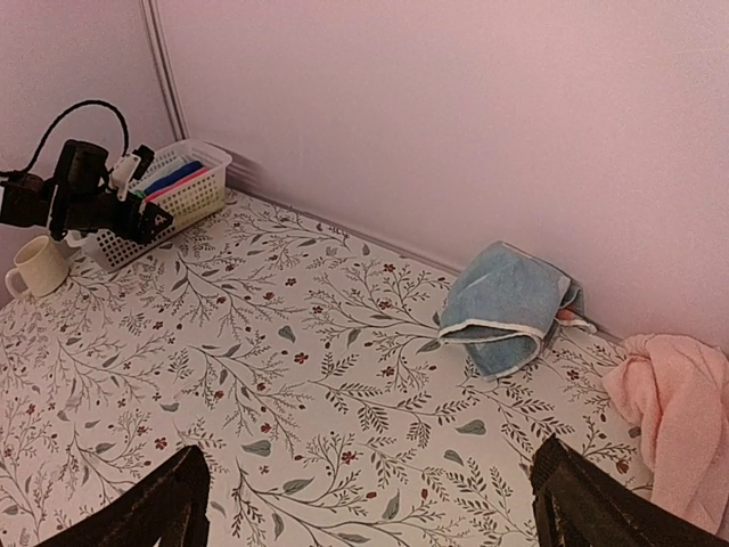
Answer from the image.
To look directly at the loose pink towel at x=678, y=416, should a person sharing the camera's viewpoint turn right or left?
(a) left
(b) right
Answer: (b) right
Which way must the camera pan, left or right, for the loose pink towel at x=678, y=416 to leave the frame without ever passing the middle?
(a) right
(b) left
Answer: (b) left
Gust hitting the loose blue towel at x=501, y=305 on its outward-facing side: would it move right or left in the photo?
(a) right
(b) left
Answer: (b) left
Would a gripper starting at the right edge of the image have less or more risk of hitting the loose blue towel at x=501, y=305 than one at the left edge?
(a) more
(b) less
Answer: (a) more
